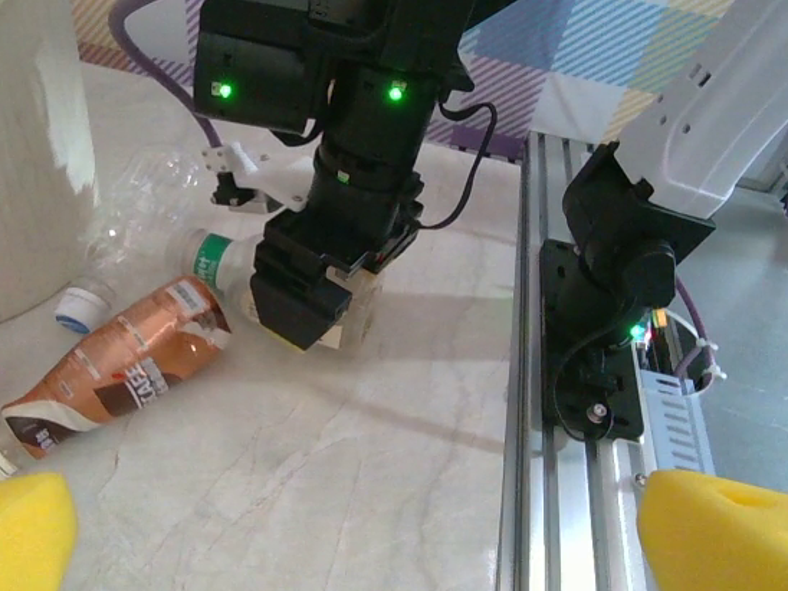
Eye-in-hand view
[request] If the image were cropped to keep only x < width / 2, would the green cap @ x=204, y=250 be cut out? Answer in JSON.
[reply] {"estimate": "no"}
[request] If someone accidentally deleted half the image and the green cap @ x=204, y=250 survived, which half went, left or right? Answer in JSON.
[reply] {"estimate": "right"}
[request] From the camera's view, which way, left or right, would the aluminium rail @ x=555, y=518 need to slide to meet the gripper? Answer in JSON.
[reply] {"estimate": "left"}
